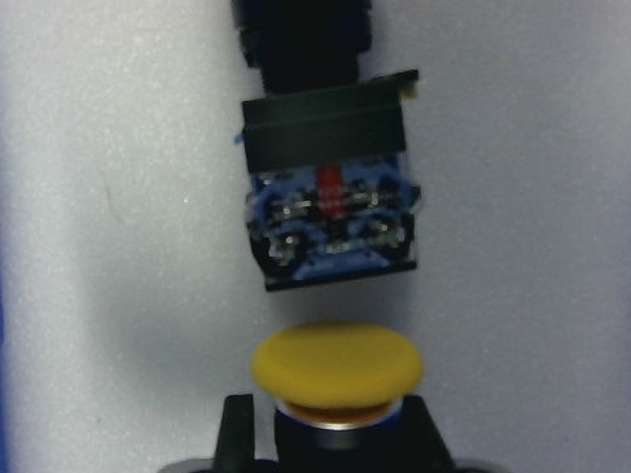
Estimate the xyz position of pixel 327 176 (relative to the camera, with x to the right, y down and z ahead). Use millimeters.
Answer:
(2, -12, 121)

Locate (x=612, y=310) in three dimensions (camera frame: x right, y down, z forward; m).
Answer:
(0.077, 0.019, 0.162)

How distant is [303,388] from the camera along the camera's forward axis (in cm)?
12.5

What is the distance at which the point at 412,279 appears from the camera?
0.158m

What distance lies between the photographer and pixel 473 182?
6.07 inches

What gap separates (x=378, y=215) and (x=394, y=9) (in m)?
0.056

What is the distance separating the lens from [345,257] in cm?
12.5

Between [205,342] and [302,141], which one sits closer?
[302,141]

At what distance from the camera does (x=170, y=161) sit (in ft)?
0.490

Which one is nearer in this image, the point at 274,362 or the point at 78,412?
the point at 274,362

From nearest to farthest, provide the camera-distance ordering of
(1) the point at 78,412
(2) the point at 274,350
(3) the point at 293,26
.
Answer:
(3) the point at 293,26 < (2) the point at 274,350 < (1) the point at 78,412

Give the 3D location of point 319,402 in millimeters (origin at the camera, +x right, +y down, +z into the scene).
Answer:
(1, 33, 123)

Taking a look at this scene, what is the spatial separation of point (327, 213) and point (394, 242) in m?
0.016

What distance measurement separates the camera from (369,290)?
0.158 metres

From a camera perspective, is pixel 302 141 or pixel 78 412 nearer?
pixel 302 141

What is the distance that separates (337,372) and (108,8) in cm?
10.1

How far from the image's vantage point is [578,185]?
6.12 inches

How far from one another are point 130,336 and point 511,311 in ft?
0.328

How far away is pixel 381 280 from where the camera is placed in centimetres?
15.8

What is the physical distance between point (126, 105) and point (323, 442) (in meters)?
0.091

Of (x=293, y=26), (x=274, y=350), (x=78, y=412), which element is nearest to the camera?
(x=293, y=26)

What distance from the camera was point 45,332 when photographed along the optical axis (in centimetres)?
15.5
